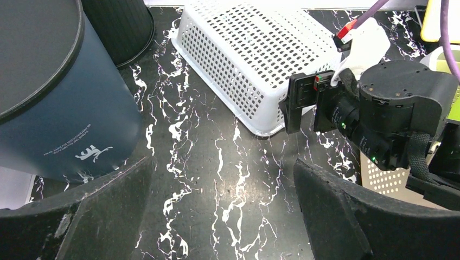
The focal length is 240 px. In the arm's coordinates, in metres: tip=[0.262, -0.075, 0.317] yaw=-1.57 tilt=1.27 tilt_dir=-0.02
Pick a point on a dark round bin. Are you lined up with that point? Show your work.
Dark round bin: pixel (71, 116)
Spot straight below the gripper: (212, 206)
Offset right in the image ≈ -0.173 m
Offset up in the image ≈ 0.082 m
Image right, in the arm's axes = (cos(yaw), sin(yaw)) = (cos(-1.57), sin(-1.57)) = (0.001, -1.000)
Image up, in the arm's axes = (-sin(yaw), cos(yaw)) = (1.000, 0.001)
Move = offset right * image right + offset up * image up = -0.173 * (0.001, -1.000) + 0.082 * (1.000, 0.001) = (0.082, 0.173) m
New position = tip + move = (0.262, -0.075) + (0.082, 0.173) = (0.344, 0.098) m
Distance to move = sqrt(0.082^2 + 0.173^2) = 0.191 m
Lined up (within 0.02 m)? 0.191 >= 0.02, so no
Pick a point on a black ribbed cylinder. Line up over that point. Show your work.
Black ribbed cylinder: pixel (120, 18)
Spot straight below the gripper: (212, 206)
Offset right in the image ≈ -0.187 m
Offset up in the image ≈ 0.330 m
Image right, in the arm's axes = (cos(yaw), sin(yaw)) = (cos(-1.57), sin(-1.57)) = (0.001, -1.000)
Image up, in the arm's axes = (-sin(yaw), cos(yaw)) = (1.000, 0.001)
Move = offset right * image right + offset up * image up = -0.187 * (0.001, -1.000) + 0.330 * (1.000, 0.001) = (0.330, 0.187) m
New position = tip + move = (0.262, -0.075) + (0.330, 0.187) = (0.592, 0.112) m
Distance to move = sqrt(0.330^2 + 0.187^2) = 0.379 m
Lined up to begin with (within 0.02 m)? 0.379 >= 0.02, so no
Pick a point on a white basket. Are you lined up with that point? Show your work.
White basket: pixel (248, 43)
Spot straight below the gripper: (212, 206)
Offset right in the image ≈ 0.057 m
Offset up in the image ≈ 0.283 m
Image right, in the arm's axes = (cos(yaw), sin(yaw)) = (cos(-1.57), sin(-1.57)) = (0.001, -1.000)
Image up, in the arm's axes = (-sin(yaw), cos(yaw)) = (1.000, 0.001)
Move = offset right * image right + offset up * image up = 0.057 * (0.001, -1.000) + 0.283 * (1.000, 0.001) = (0.283, -0.057) m
New position = tip + move = (0.262, -0.075) + (0.283, -0.057) = (0.545, -0.132) m
Distance to move = sqrt(0.283^2 + (-0.057)^2) = 0.289 m
Lined up (within 0.02 m)? 0.289 >= 0.02, so no
